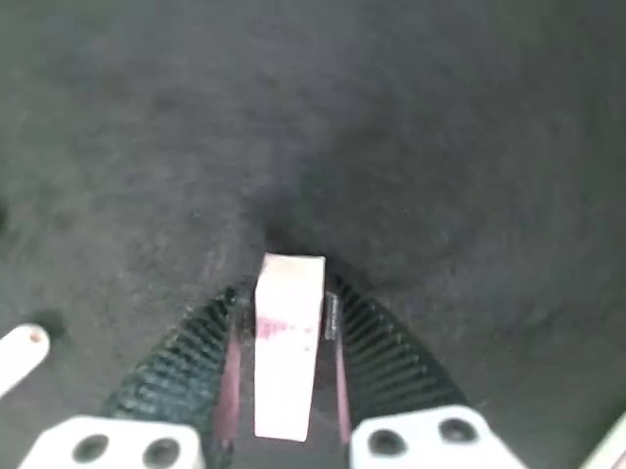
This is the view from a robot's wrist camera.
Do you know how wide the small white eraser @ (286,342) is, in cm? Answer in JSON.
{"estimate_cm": 1.7}

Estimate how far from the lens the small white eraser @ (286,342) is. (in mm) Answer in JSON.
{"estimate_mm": 117}

